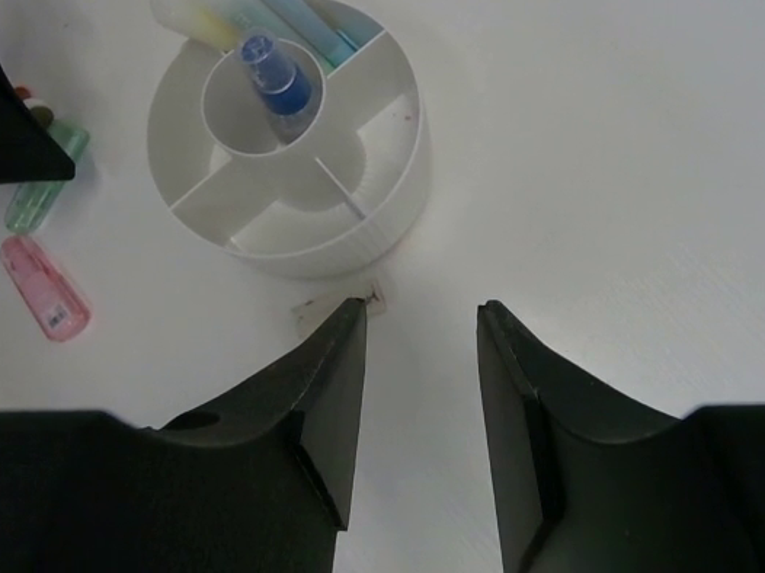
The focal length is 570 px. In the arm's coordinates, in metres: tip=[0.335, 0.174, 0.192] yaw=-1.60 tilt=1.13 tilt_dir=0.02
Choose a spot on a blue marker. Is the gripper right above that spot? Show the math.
Blue marker: pixel (278, 87)
Spot straight below the gripper: (458, 357)
Error right in the image ≈ -0.069 m
Error up in the image ≈ 0.107 m
Image right, in the arm's axes = (cos(yaw), sin(yaw)) = (cos(-1.60), sin(-1.60)) = (-0.029, -1.000)
Image up, in the arm's axes = (-sin(yaw), cos(yaw)) = (1.000, -0.029)
Move = error right * image right + error up * image up = -0.069 * (-0.029, -1.000) + 0.107 * (1.000, -0.029) = (0.109, 0.066) m
New position = tip + move = (0.335, 0.174) + (0.109, 0.066) = (0.444, 0.240) m
Distance to move = sqrt(0.109^2 + 0.066^2) = 0.127 m
Lined up (within 0.02 m)? 0.127 >= 0.02, so no
